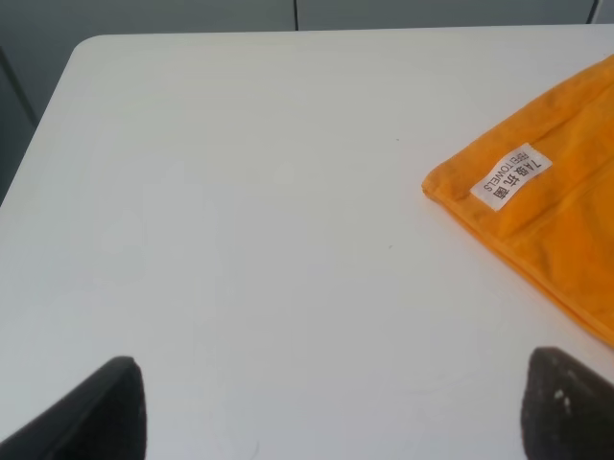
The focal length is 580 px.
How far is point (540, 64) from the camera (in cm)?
61.1
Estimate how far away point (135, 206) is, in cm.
49.5
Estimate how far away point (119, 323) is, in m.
0.42
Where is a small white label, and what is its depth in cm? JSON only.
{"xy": [525, 163], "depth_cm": 49.0}
